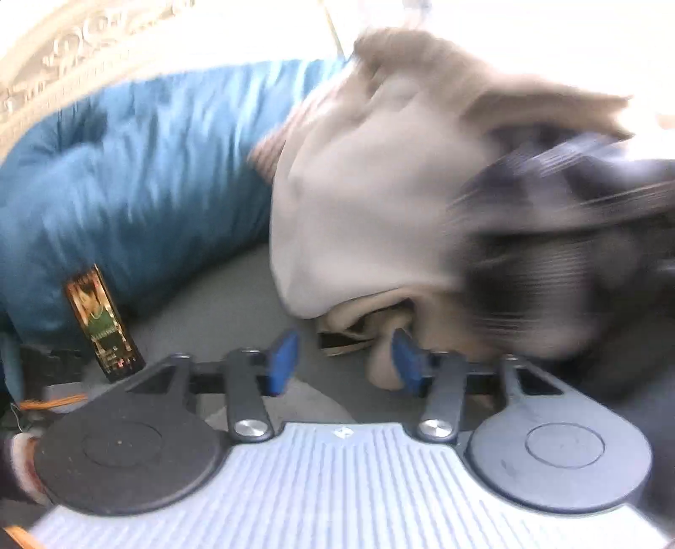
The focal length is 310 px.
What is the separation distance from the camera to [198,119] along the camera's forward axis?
438 millimetres

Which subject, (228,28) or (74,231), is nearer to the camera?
(74,231)

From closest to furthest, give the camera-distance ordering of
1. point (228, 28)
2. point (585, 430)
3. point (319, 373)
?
point (585, 430)
point (319, 373)
point (228, 28)

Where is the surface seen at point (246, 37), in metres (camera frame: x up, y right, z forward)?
(0.828, -0.338, 0.843)

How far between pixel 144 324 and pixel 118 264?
0.13 metres

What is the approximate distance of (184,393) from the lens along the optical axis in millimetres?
67

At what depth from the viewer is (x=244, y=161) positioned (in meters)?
0.45

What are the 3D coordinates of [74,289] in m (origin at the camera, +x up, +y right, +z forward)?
(-0.021, -0.345, 0.298)

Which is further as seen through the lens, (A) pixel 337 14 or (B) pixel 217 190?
(A) pixel 337 14

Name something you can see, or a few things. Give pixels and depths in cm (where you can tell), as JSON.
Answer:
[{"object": "beige garment", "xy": [379, 202]}, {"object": "dark plaid mass", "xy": [569, 253]}, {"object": "small upright printed card", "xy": [103, 320], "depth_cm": 32.1}, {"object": "teal quilt", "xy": [126, 168], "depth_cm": 37.8}]

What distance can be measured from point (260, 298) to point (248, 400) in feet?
1.13

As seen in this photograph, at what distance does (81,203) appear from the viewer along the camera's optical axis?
32.9 cm

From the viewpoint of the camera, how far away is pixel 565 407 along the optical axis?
0.180 ft

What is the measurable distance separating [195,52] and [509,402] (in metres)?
1.15

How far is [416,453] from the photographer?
51mm

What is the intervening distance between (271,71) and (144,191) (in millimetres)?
351

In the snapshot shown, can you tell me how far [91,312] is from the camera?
0.31 metres

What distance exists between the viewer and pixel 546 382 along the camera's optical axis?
0.222ft
